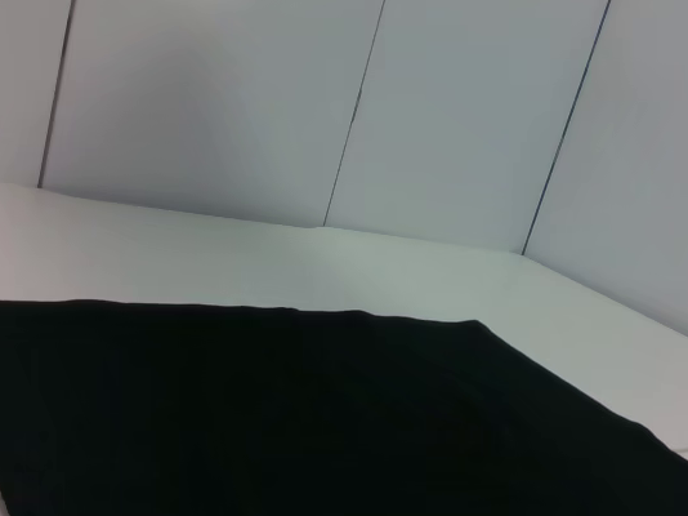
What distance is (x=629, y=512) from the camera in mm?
526

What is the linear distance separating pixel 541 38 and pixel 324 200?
422 mm

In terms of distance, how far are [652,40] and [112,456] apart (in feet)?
3.401

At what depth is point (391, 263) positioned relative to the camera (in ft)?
3.397

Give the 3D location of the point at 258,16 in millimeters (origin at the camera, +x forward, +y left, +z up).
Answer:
(975, 106, 301)

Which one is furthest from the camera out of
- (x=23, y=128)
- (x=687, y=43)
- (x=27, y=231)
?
(x=687, y=43)

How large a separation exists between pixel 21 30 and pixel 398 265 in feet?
1.731

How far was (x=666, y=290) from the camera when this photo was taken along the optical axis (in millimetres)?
1125

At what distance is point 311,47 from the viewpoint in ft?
3.358

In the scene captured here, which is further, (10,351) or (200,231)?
(200,231)

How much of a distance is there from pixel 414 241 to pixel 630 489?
0.683 meters

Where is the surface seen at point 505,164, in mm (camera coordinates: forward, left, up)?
(1257, -258, 150)

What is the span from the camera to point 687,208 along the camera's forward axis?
1109mm

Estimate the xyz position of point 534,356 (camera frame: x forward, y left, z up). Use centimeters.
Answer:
(80.8, -19.4, -10.1)

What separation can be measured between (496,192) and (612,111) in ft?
0.695

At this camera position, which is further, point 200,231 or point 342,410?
point 200,231

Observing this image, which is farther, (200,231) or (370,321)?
(200,231)

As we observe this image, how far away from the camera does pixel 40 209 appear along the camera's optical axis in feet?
2.778

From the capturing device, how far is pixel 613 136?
121.4cm

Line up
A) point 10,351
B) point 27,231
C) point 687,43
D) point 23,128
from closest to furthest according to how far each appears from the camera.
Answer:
point 10,351 → point 27,231 → point 23,128 → point 687,43

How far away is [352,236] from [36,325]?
2.030ft

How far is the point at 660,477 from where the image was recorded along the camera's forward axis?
1.933ft

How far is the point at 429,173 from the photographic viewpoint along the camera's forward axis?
1.192 meters
